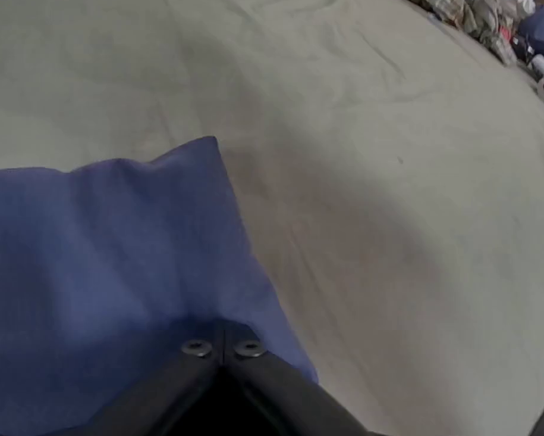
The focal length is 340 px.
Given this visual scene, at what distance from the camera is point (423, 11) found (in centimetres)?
51.8

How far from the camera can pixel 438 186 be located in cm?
22.4

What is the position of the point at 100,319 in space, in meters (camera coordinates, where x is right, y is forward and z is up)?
(-0.062, 0.111, -0.039)

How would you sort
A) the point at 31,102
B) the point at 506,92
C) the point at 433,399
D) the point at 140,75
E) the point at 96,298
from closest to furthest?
the point at 96,298 → the point at 433,399 → the point at 31,102 → the point at 140,75 → the point at 506,92

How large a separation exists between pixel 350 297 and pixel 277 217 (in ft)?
0.179

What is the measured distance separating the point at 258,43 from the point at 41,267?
257 millimetres

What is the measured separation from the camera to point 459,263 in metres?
0.189

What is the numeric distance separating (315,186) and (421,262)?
2.99 inches

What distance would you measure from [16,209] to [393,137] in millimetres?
245

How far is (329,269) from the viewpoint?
0.540 feet

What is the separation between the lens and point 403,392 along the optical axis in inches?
5.40

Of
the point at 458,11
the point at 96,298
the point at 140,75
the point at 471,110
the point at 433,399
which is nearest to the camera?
the point at 96,298

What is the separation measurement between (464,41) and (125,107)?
0.583m

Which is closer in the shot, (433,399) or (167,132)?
(433,399)

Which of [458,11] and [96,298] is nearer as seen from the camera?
[96,298]

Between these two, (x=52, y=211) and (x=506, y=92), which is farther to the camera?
(x=506, y=92)

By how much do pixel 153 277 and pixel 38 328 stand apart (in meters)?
0.050

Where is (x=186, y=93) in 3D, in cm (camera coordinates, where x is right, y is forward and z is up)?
(-5.7, 21.2, 8.4)

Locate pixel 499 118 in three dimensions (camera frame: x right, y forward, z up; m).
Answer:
(0.271, 0.331, 0.106)

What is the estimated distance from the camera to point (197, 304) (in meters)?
0.121

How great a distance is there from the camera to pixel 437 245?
0.633 ft

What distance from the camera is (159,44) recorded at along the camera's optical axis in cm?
24.1

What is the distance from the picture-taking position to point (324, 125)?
0.749ft
